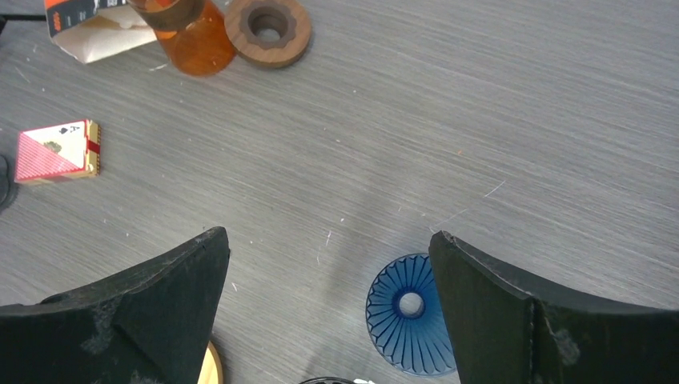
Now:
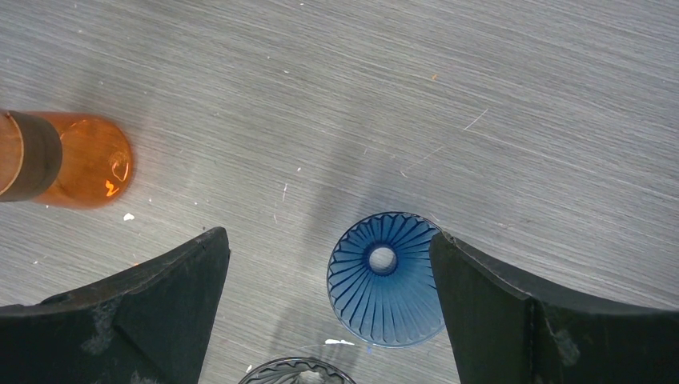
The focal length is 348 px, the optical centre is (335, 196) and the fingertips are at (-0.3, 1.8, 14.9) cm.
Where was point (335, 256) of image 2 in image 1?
[370, 299]
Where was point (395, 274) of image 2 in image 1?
[422, 318]
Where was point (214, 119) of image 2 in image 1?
[275, 173]
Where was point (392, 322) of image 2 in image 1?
[420, 355]
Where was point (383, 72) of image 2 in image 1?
[417, 146]
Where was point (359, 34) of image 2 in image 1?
[399, 116]
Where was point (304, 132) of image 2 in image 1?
[349, 189]
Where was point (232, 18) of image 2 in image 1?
[299, 98]
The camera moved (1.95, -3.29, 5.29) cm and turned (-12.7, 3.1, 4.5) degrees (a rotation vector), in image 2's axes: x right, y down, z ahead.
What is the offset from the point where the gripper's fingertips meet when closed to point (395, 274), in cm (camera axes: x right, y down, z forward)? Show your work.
Same point in image 1: (422, 318)
Lens distortion: small
Corrected for the turn = (422, 318) rotated by (12.7, -3.1, -4.5) degrees = (404, 230)
Parallax in y = 230 − 274 = -44 px
Pixels from centre = 230 − 196 = 34 px
Depth = (focal length × move down − pixels from centre × move ahead) ÷ parallax = (348 × (-3.29) − 34 × 5.29) ÷ (-44) = (-1144.92 − 179.86) ÷ (-44) = -1324.78 ÷ (-44) = 30.1 cm
Right of the camera = (x − centre x) × depth ÷ focal length = (395 − 335) × 30.1 ÷ 348 = 5.2 cm
Down from the camera = (y − centre y) × depth ÷ focal length = (274 − 196) × 30.1 ÷ 348 = 6.7 cm
Offset = (right, down, depth) − fingertips = (5.2, 6.7, 30.1) − (-0.3, 1.8, 14.9) = (5.5, 4.9, 15.2) cm
Between the fingers? no
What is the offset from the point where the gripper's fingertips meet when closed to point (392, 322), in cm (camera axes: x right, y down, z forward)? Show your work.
Same point in image 1: (420, 355)
Lens distortion: small
Corrected for the turn = (420, 355) rotated by (12.7, -3.1, -4.5) degrees = (403, 262)
Parallax in y = 262 − 322 = -60 px
Pixels from centre = 262 − 196 = 66 px
Depth = (focal length × move down − pixels from centre × move ahead) ÷ parallax = (348 × (-3.29) − 66 × 5.29) ÷ (-60) = (-1144.92 − 349.14) ÷ (-60) = -1494.06 ÷ (-60) = 24.9 cm
Right of the camera = (x − centre x) × depth ÷ focal length = (392 − 335) × 24.9 ÷ 348 = 4.1 cm
Down from the camera = (y − centre y) × depth ÷ focal length = (322 − 196) × 24.9 ÷ 348 = 9.0 cm
Offset = (right, down, depth) − fingertips = (4.1, 9.0, 24.9) − (-0.3, 1.8, 14.9) = (4.4, 7.2, 10.0) cm
Between the fingers? no
